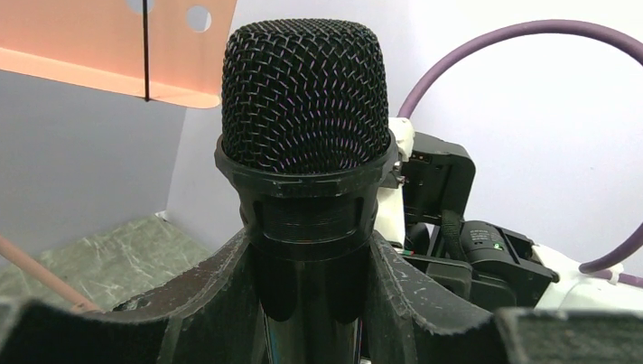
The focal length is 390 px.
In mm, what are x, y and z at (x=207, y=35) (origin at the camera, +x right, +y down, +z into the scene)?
(-93, -120, 323)

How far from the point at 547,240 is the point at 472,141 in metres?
0.192

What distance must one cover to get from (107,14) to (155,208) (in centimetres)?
68.3

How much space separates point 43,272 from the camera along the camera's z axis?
42.3cm

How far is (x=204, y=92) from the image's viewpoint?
1.132 ft

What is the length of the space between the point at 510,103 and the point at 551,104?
54 mm

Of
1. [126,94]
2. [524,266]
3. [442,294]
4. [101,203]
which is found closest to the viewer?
[442,294]

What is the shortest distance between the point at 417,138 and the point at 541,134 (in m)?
0.387

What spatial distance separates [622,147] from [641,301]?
1.089ft

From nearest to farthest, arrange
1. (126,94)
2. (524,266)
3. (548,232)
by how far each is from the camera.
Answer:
(524,266)
(126,94)
(548,232)

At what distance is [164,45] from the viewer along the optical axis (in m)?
0.313

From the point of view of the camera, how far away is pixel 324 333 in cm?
12.4

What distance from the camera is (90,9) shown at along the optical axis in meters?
0.281

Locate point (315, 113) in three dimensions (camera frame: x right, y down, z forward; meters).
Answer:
(-0.001, -0.017, 0.096)

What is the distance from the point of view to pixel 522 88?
564mm

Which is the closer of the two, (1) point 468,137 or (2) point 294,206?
(2) point 294,206

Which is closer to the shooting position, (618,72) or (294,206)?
(294,206)

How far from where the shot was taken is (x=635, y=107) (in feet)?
1.676

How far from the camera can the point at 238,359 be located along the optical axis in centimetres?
9.2

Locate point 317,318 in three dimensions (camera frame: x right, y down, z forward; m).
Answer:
(-0.001, 0.042, 0.120)

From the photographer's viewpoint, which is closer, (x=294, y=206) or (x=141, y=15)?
(x=294, y=206)

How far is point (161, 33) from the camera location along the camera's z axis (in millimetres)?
307

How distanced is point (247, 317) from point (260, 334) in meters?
0.022
